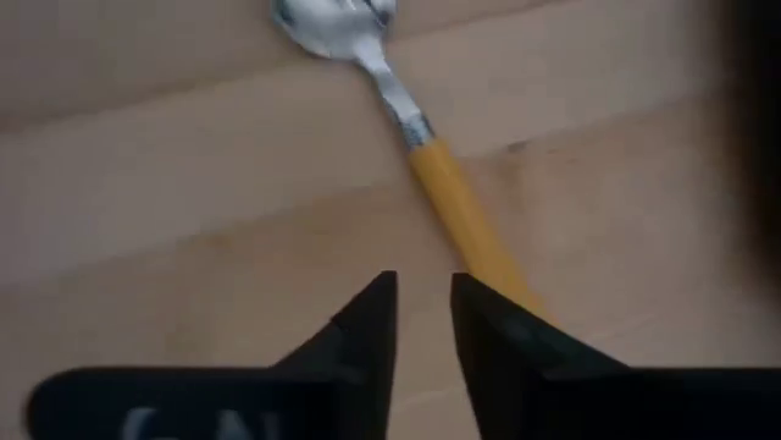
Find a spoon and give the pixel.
(415, 135)
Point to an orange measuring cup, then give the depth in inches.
Not visible.
